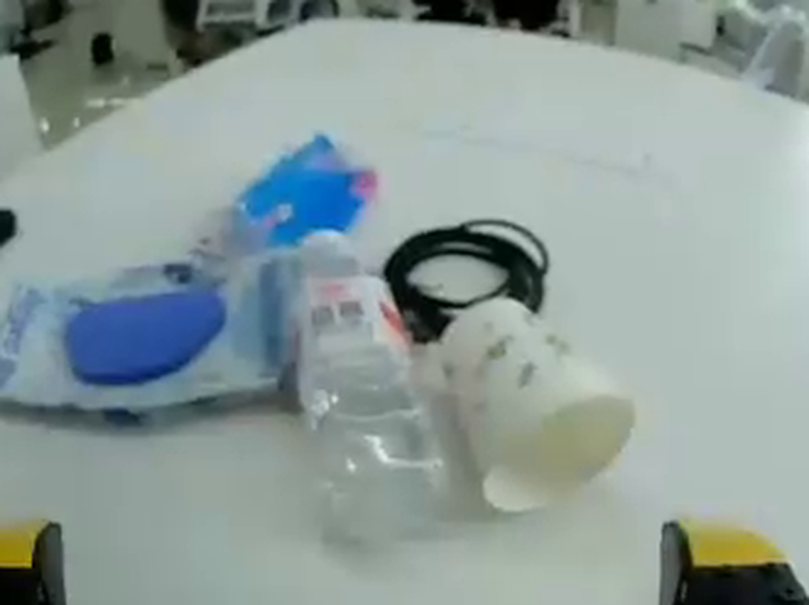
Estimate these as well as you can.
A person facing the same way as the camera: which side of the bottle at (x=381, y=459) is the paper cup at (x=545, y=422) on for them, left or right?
Right.
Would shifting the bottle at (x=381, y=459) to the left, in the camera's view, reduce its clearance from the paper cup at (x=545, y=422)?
No.
